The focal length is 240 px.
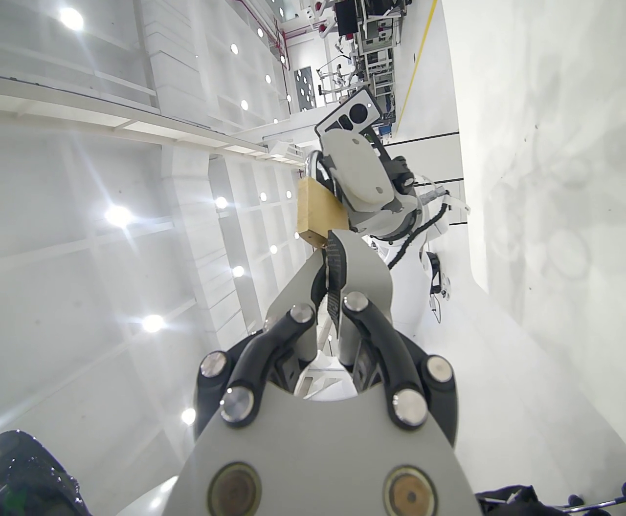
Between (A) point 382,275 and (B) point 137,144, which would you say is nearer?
(A) point 382,275

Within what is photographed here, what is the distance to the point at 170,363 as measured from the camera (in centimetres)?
356.7

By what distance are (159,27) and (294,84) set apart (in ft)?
14.66

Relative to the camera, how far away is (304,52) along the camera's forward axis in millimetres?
7222

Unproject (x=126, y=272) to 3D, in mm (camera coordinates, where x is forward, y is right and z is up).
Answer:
(3115, -2662, -402)

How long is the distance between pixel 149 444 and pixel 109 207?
3.48 meters

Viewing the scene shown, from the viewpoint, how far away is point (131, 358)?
10.084ft

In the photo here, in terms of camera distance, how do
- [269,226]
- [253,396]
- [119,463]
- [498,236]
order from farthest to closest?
[269,226], [119,463], [498,236], [253,396]

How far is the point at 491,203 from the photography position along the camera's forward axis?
0.39 m

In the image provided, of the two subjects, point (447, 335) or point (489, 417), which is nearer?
point (489, 417)

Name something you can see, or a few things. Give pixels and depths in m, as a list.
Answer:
- brass lock (319, 212): 0.152 m

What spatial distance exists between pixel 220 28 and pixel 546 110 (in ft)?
24.12

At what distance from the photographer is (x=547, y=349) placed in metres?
0.28

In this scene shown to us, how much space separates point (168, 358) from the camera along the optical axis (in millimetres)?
3541

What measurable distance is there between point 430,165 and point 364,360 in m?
2.37

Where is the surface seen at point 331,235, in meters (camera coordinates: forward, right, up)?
(0.133, 0.009, 0.005)

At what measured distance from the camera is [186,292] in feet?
13.19

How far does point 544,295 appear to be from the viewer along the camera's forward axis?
0.919ft
